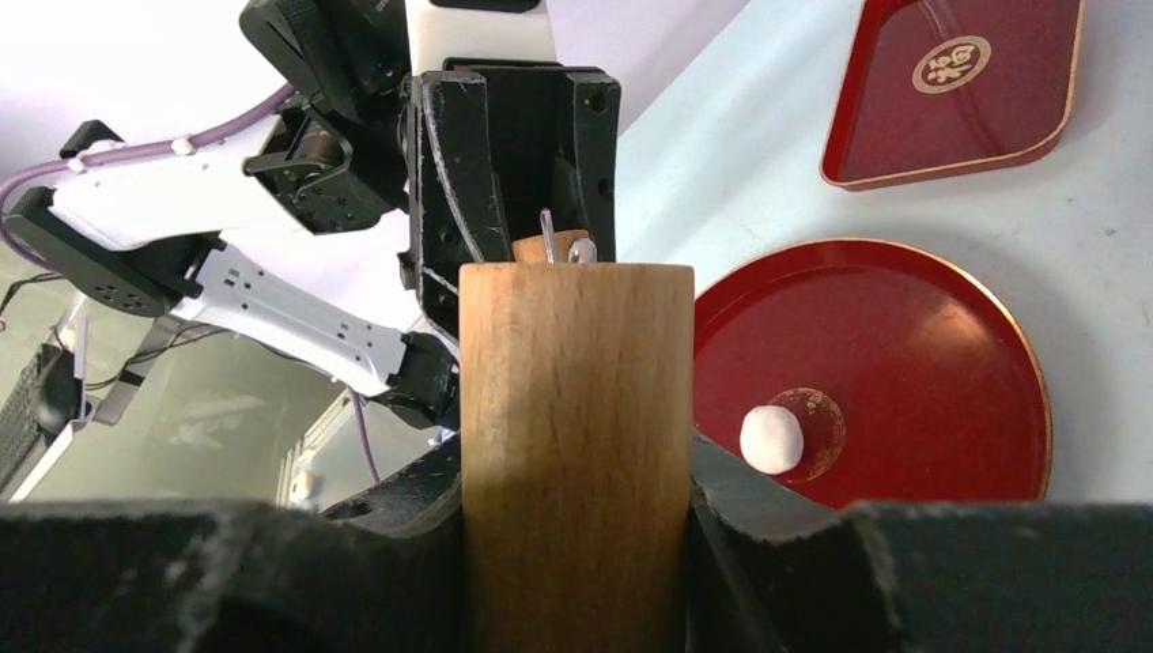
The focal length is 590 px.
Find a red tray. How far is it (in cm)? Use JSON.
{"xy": [952, 94], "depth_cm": 46.0}
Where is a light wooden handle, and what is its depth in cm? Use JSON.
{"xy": [577, 450], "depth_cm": 8.0}
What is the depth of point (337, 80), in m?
0.271
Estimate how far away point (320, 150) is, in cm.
31.5
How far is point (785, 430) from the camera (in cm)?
39.6
